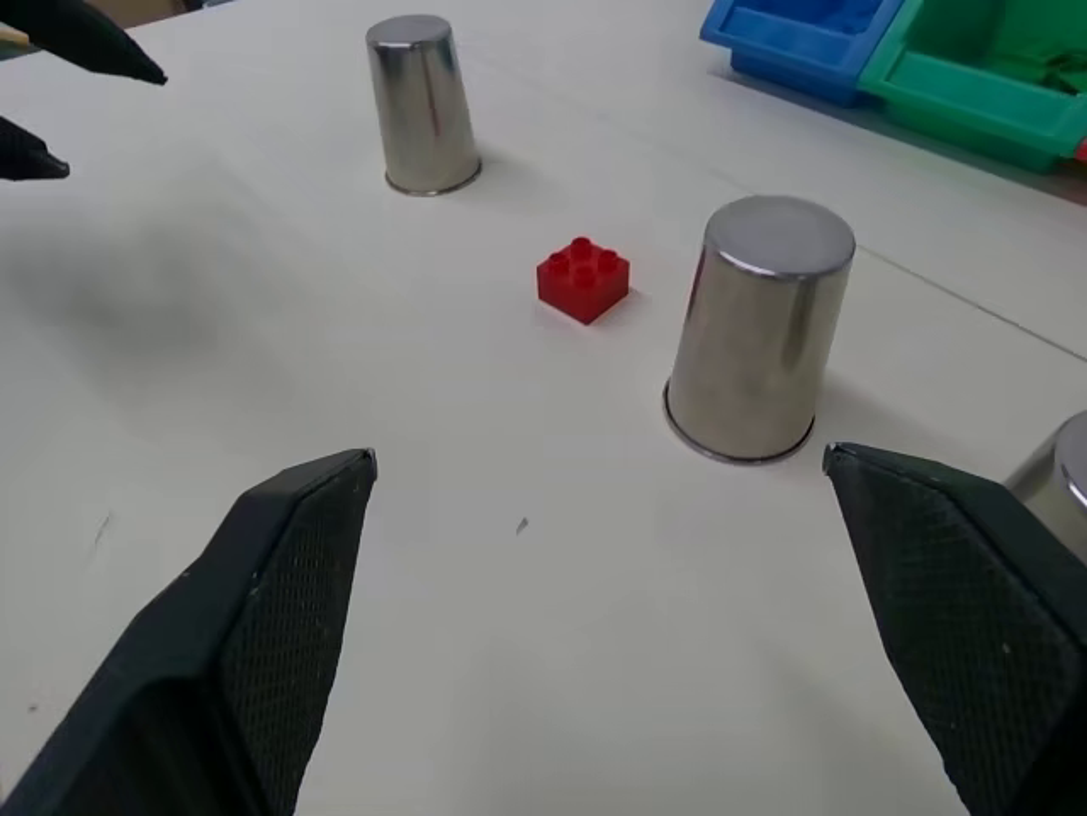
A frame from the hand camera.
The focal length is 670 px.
Q: Width of the small red block seen at (583, 279) please.
A: Approximately 4.0 centimeters
